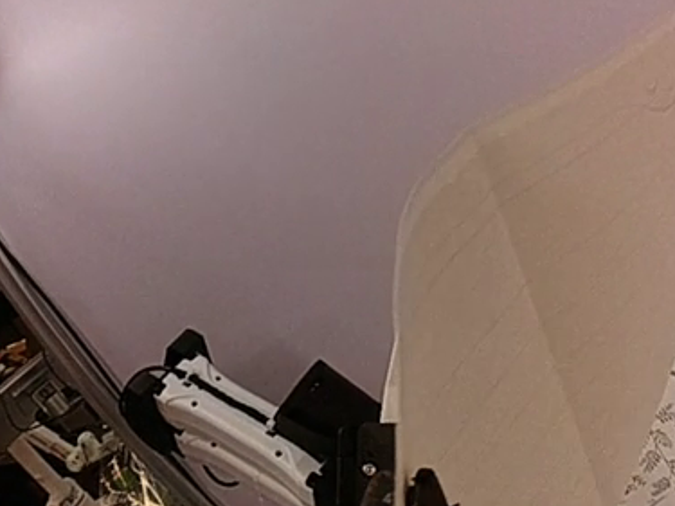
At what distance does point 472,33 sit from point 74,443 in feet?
3.623

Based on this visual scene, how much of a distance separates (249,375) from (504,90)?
451 mm

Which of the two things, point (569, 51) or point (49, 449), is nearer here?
point (569, 51)

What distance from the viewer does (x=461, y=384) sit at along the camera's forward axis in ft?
0.381

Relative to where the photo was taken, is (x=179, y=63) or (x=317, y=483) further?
(x=179, y=63)

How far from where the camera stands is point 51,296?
713mm

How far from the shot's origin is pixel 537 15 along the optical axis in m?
0.628

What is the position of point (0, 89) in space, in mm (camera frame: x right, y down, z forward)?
(-409, -183, 647)

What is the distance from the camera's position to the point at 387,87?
650 mm

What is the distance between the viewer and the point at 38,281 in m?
0.709

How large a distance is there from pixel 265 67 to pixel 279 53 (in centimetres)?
2.2

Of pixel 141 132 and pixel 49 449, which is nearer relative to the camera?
pixel 141 132

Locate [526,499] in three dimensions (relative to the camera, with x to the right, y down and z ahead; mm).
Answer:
(44, 60, 135)

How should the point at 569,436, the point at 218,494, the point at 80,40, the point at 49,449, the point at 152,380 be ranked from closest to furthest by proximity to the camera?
the point at 569,436
the point at 152,380
the point at 80,40
the point at 218,494
the point at 49,449

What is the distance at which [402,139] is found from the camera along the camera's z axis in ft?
2.183

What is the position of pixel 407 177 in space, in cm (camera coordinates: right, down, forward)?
(7.8, -8.4, 67.7)

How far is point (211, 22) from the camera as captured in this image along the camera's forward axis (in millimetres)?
630

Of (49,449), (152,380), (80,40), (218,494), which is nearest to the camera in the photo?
(152,380)

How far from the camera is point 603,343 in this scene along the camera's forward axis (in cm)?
14.6

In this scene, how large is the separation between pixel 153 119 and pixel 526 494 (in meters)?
0.615

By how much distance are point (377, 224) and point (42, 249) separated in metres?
0.409

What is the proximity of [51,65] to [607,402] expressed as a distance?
68.4 cm

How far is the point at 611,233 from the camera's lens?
0.460 ft
